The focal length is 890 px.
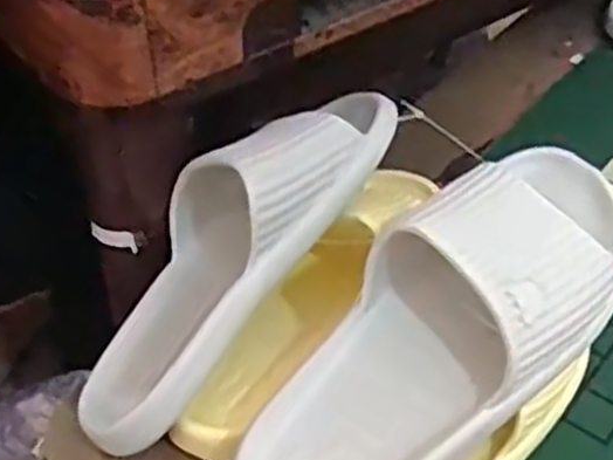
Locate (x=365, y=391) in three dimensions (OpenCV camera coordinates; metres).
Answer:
(0.030, 0.081, 0.444)

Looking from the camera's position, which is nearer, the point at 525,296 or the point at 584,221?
the point at 525,296

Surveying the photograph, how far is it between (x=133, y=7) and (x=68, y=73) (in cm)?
6.6

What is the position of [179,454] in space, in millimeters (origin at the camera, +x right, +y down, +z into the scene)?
(-71, 126, 497)

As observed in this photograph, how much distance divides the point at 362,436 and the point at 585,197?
0.180m

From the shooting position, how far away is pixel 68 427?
1.680 ft

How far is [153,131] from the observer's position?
21.55 inches

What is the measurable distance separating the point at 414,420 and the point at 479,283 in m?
0.078

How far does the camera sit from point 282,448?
43.6 centimetres

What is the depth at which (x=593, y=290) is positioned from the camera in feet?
1.464

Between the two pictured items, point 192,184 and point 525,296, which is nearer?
point 525,296

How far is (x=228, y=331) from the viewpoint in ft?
1.591

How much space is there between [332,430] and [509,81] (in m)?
0.439

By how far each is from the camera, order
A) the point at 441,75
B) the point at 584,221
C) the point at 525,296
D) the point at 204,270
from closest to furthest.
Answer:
the point at 525,296, the point at 584,221, the point at 204,270, the point at 441,75

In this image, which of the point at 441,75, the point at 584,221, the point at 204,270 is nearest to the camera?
the point at 584,221

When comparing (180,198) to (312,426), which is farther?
(180,198)

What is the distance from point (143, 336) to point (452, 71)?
0.381 metres

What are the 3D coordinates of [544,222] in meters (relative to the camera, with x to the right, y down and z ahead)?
(0.120, -0.004, 0.445)

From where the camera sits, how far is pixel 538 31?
0.829 meters

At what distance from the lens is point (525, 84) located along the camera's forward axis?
774mm

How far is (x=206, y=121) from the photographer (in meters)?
0.555

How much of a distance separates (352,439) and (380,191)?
220 millimetres

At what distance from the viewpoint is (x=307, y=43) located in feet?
1.833
